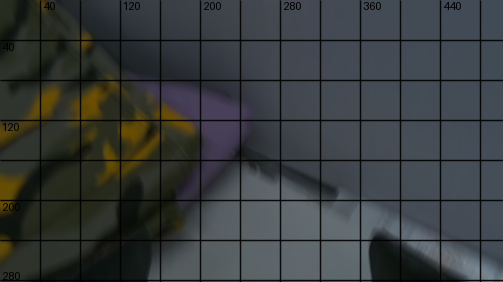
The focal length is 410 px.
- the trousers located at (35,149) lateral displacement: 7.7 inches left
